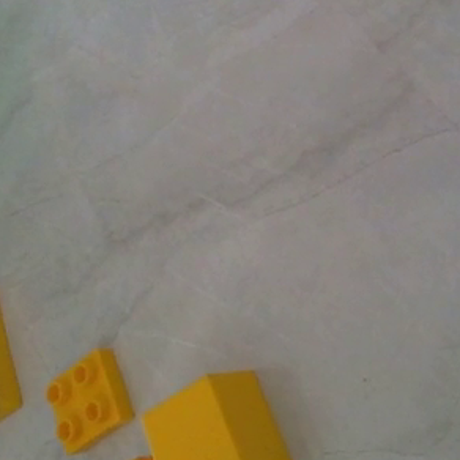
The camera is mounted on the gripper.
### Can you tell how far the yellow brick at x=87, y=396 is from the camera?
Approx. 26 centimeters.

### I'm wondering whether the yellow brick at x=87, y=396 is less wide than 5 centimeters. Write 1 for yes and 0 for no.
1

